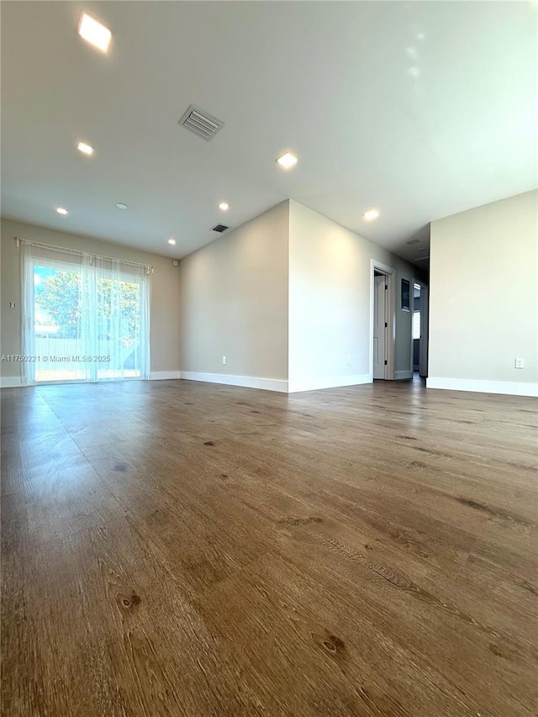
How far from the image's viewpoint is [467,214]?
3875mm

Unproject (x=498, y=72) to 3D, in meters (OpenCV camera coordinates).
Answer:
(1.56, -1.94, 1.92)

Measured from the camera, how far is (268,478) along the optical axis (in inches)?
42.3

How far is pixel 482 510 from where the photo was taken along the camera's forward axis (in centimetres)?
86

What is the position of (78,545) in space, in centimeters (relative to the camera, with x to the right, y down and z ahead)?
(-46, 46, 69)

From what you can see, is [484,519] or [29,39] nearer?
[484,519]

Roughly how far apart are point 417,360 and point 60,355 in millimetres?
8109

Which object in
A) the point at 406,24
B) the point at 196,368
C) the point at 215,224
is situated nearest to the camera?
the point at 406,24

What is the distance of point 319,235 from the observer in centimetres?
397

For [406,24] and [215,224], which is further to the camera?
[215,224]

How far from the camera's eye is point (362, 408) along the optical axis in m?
2.54

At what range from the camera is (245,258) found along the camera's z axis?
13.9ft

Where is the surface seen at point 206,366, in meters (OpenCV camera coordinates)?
(-1.15, 0.15, 5.20)

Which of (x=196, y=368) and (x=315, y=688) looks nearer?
(x=315, y=688)

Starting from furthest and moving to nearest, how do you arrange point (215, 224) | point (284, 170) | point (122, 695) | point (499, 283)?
point (215, 224), point (499, 283), point (284, 170), point (122, 695)

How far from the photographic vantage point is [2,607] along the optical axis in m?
0.51

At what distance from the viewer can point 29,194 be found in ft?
11.6

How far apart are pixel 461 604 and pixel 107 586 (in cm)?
68

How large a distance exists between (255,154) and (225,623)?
3.29 m

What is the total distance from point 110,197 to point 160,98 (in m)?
1.92

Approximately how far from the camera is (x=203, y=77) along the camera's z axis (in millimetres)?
1953

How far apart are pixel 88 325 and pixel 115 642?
539 centimetres

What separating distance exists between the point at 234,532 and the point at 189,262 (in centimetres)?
564
